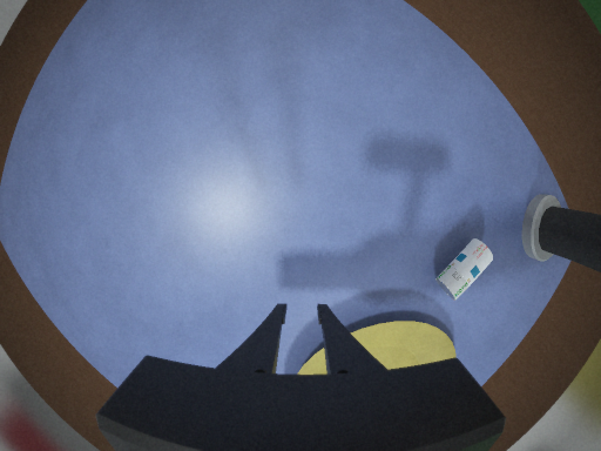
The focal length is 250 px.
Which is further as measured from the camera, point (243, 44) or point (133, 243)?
point (133, 243)

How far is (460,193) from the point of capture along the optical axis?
22.5cm

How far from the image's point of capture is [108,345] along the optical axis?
0.845 feet

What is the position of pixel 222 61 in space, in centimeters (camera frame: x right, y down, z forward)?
(-7.8, -16.4, 20.4)

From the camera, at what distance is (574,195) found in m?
1.081

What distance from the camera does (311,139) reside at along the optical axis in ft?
0.714

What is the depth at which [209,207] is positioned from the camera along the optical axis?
22.7 centimetres

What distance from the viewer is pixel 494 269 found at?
23.9 centimetres

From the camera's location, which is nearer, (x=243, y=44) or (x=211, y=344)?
(x=243, y=44)

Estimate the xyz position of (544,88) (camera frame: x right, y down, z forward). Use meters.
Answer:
(1.742, -0.978, 0.962)

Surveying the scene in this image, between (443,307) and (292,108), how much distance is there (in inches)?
10.54

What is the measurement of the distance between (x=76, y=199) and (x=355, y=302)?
35.7cm

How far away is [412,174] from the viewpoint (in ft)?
0.729

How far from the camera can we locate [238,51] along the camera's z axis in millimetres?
202

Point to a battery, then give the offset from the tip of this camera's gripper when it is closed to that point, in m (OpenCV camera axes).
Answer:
[465,268], offset (0.163, -0.018, 0.029)

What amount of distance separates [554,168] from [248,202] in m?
2.040

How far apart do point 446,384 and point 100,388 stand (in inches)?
102.10
